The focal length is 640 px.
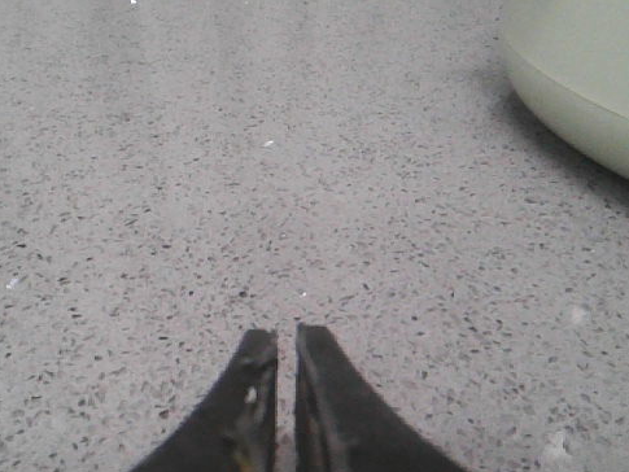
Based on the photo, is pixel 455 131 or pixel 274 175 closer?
pixel 274 175

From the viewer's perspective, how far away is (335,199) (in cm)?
24.1

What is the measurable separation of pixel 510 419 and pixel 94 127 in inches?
8.04

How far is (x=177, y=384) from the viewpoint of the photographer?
16.6 centimetres

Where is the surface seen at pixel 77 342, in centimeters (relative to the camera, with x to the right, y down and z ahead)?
(-6.5, 2.9, 17.5)

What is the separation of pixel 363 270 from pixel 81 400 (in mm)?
95

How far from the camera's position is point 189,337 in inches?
7.07

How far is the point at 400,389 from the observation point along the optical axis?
0.17m

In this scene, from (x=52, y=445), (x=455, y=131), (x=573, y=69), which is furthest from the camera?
(x=455, y=131)

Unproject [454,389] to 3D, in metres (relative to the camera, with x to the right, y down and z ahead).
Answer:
(0.037, 0.041, 0.172)

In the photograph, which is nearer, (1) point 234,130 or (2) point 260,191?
(2) point 260,191

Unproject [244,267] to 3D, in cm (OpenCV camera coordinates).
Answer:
(-2.3, 1.0, 20.6)

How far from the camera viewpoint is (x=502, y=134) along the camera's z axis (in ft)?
0.96

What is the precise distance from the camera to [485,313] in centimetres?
19.8

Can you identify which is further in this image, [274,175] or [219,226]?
[274,175]

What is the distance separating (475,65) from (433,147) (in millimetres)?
107

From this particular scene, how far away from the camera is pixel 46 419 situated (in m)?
0.15

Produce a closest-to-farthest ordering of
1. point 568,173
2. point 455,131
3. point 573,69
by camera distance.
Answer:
1. point 573,69
2. point 568,173
3. point 455,131

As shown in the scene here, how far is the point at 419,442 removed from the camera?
0.08 metres

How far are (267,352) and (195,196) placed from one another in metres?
0.14

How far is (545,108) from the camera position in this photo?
0.26m

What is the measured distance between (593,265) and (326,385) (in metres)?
0.16
